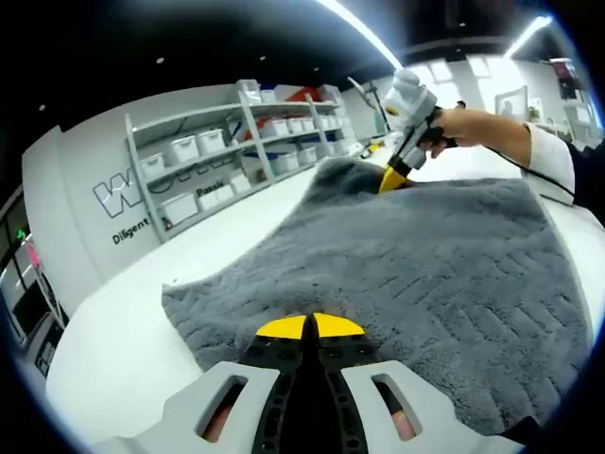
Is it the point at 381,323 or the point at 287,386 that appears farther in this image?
the point at 381,323

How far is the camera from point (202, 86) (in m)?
2.294

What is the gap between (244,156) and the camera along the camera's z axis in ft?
9.453

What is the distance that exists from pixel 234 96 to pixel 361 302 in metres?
3.443

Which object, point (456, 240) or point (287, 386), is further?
point (456, 240)

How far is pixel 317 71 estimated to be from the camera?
348.1cm

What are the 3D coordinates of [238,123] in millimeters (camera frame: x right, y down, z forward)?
(-1071, -1641, 2761)

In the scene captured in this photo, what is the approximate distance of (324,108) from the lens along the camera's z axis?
3.933 meters

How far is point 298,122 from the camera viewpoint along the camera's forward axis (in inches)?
121.01

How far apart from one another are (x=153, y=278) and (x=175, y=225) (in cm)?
178.4

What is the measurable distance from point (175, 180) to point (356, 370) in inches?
105.28

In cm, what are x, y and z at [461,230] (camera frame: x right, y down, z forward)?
(14.5, 0.3, 14.5)

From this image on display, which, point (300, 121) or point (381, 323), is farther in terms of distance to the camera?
point (300, 121)

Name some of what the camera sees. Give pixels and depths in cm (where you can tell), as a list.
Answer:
- grey towel (397,274): 12.9 cm
- white table (123,350)
- white sleeve (553,161)
- wall (80,203)

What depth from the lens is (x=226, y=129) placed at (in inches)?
102.79

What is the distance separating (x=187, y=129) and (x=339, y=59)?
3427 millimetres

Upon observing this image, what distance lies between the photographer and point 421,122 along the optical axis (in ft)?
0.756

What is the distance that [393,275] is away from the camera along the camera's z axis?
5.14 inches
